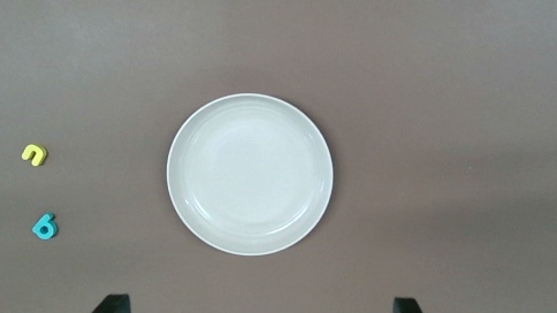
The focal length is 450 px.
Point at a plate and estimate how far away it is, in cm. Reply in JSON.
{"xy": [250, 166], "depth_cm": 55.2}
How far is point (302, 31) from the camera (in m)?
0.530
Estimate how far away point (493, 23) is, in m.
0.524
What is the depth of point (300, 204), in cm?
55.5
